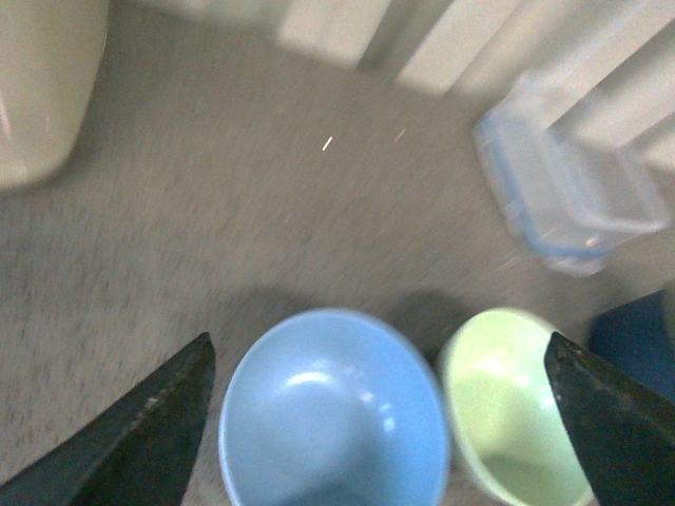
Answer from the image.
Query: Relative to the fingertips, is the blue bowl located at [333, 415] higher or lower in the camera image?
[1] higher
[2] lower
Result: [2] lower
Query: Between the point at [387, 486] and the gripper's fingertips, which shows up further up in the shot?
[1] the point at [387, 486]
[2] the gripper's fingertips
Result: [2] the gripper's fingertips
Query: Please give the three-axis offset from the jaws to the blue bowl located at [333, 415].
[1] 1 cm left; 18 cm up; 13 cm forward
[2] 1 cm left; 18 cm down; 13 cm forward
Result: [2] 1 cm left; 18 cm down; 13 cm forward
